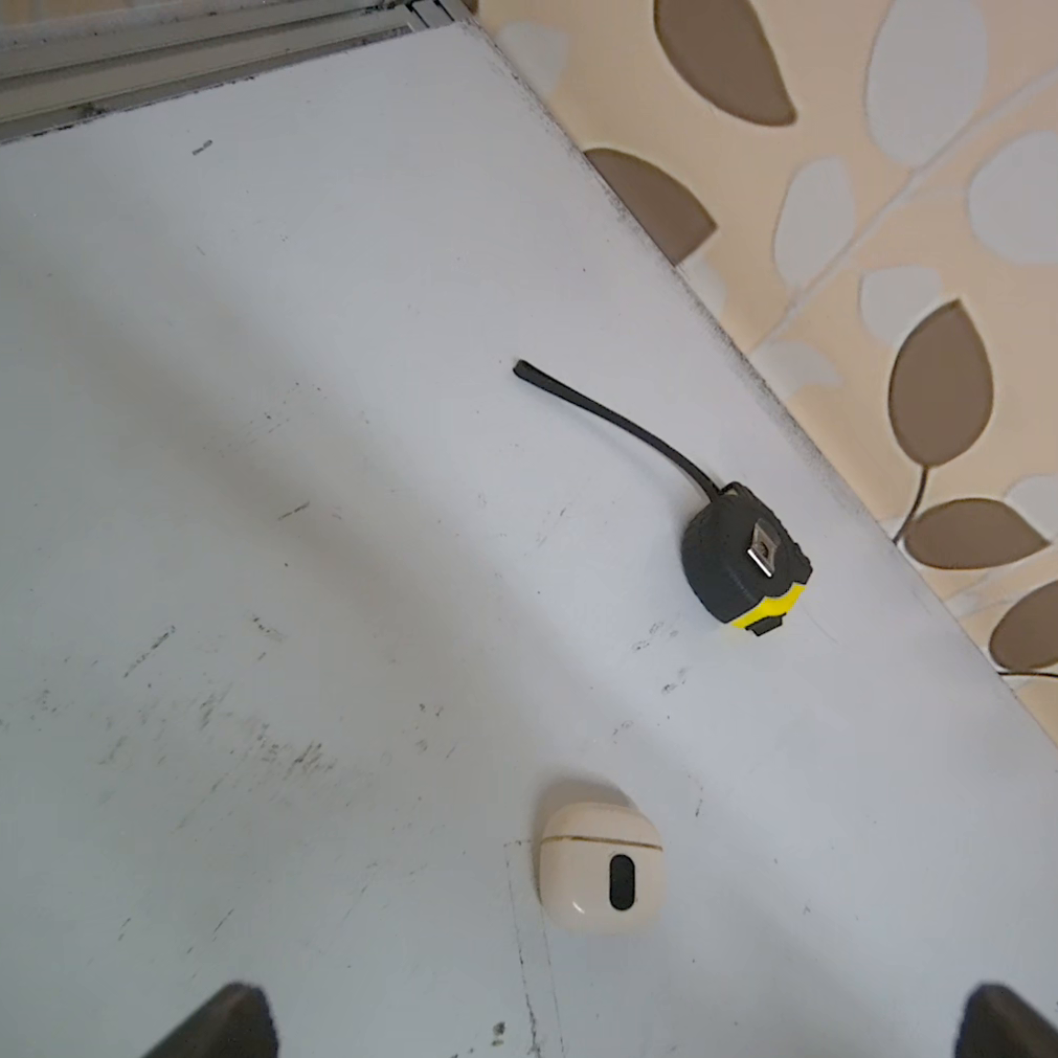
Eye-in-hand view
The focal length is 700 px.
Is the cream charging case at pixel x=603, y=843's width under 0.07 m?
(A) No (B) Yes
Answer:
B
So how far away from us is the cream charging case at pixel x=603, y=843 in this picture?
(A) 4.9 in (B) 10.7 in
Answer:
B
